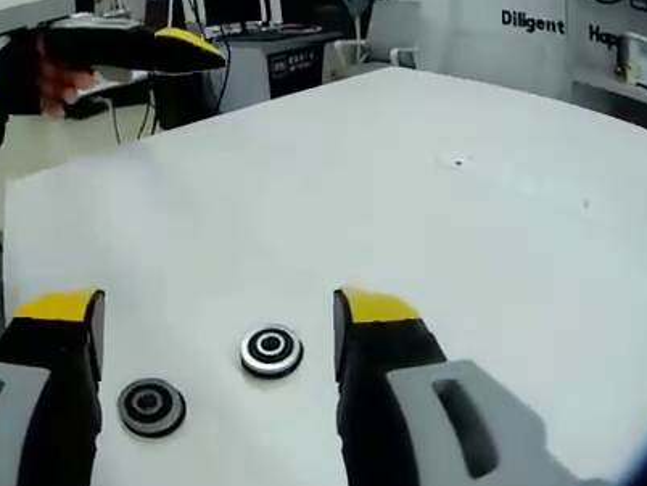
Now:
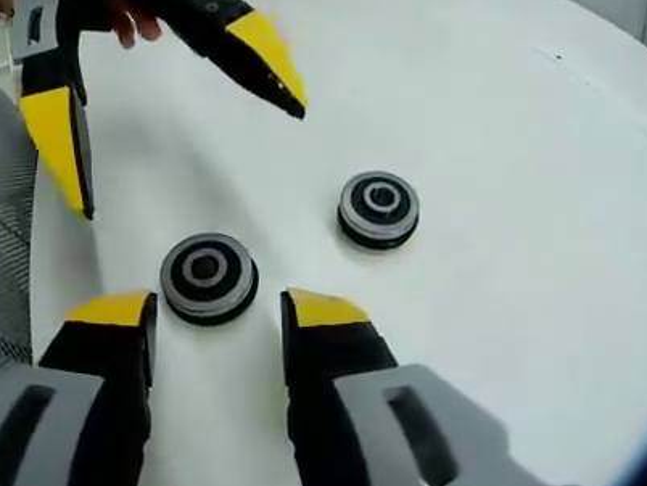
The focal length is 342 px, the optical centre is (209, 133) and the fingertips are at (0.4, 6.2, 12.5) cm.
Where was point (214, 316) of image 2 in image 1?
[155, 432]
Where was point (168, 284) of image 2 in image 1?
[122, 409]
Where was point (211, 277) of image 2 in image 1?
[152, 407]
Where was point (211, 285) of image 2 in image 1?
[152, 413]
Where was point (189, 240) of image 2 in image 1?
[135, 383]
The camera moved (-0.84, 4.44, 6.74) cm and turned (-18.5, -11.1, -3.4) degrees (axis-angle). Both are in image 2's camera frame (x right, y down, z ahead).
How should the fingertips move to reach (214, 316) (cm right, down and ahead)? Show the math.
Same point in image 1: (155, 432)
Lens distortion: too large to triangulate
Depth by eye ≈ 12.6 cm
Right of the camera ≈ 0.2 cm
Down from the camera ≈ 7.5 cm
From the fingertips = (right, down, depth) - fingertips = (0.2, 7.5, 12.6) - (0.4, 6.2, 12.5) = (-0.2, 1.3, 0.1) cm
Between the fingers? maybe
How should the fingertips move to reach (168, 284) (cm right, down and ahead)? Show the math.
Same point in image 1: (122, 409)
Lens distortion: too large to triangulate
Depth by eye ≈ 13.8 cm
Right of the camera ≈ -1.8 cm
Down from the camera ≈ 6.5 cm
From the fingertips = (right, down, depth) - fingertips = (-1.8, 6.5, 13.8) - (0.4, 6.2, 12.5) = (-2.2, 0.3, 1.3) cm
Between the fingers? maybe
